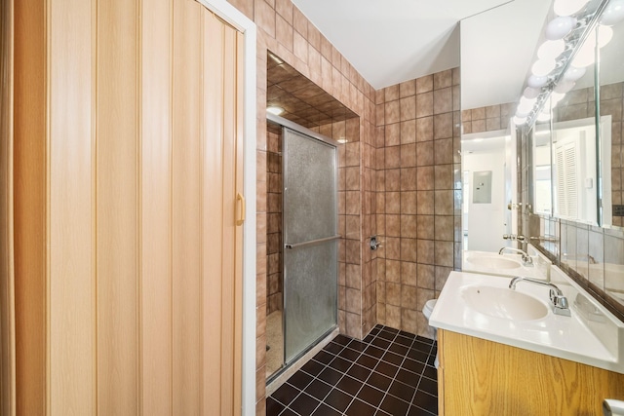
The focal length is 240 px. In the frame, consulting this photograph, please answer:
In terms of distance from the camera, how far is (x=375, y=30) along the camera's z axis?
1632 millimetres

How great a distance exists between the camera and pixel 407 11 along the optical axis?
4.81 ft

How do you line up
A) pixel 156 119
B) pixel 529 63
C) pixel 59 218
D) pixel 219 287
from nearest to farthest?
pixel 59 218 < pixel 156 119 < pixel 219 287 < pixel 529 63

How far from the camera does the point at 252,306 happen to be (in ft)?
3.81

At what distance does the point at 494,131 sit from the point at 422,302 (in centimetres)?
151

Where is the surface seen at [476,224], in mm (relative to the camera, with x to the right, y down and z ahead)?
(1179, 119, 1721)

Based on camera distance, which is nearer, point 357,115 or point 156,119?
point 156,119

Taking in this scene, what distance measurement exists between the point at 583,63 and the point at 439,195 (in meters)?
1.23

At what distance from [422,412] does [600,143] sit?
158 cm

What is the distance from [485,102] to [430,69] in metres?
0.65

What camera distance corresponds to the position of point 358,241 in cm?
217

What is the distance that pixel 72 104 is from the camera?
663 millimetres

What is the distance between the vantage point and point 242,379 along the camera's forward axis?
1.13 m

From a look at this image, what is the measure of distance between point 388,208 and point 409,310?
0.98 meters

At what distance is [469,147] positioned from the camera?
1710 mm

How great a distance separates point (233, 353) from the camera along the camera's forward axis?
1093mm

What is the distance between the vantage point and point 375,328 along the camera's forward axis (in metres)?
2.35

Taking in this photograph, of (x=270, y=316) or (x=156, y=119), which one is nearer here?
(x=156, y=119)

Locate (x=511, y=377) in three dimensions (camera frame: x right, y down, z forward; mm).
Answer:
(702, 597, 844)

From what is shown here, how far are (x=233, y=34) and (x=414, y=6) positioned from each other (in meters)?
1.11

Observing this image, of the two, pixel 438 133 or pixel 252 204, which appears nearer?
pixel 252 204

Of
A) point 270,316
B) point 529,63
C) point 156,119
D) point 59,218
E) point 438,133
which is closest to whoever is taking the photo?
point 59,218

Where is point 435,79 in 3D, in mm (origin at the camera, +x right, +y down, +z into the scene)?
(1079, -1126, 2098)
